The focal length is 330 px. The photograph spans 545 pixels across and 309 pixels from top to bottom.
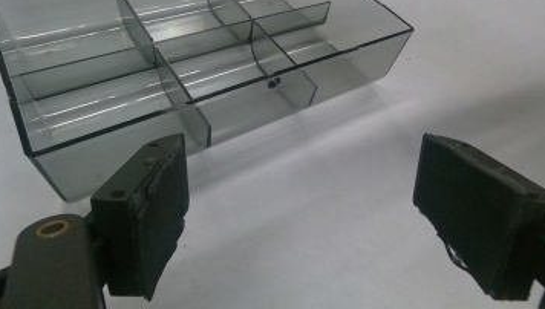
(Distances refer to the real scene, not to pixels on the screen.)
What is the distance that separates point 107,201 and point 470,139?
205mm

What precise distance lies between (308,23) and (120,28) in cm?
12.1

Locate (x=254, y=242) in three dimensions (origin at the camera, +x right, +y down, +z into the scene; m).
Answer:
(-0.008, 0.037, 0.142)

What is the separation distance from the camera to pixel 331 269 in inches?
5.52

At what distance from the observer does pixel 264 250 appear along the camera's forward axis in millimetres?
141

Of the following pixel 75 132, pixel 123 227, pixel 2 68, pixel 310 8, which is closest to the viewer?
pixel 123 227

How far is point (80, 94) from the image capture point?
16.1cm

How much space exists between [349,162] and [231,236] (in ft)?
0.240

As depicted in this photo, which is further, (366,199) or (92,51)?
(92,51)

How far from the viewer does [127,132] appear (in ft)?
0.371

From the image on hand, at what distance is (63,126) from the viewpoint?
6.12 inches

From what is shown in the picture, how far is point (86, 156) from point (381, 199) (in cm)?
13.0

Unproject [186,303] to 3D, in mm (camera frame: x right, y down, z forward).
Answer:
(-32, 56, 124)

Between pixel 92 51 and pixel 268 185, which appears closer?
pixel 268 185

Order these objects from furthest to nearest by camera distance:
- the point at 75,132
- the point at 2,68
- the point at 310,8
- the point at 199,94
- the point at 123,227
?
1. the point at 310,8
2. the point at 199,94
3. the point at 75,132
4. the point at 2,68
5. the point at 123,227

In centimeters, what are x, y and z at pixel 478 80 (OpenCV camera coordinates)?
(14.7, -5.3, 23.7)

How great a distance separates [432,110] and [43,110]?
216 millimetres

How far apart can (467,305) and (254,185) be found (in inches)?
4.11

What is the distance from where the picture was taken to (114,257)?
2.48 inches

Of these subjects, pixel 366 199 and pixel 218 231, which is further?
pixel 366 199

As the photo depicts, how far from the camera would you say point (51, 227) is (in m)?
0.061

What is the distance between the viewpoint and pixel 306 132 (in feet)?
0.597

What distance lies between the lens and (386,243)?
0.497 ft
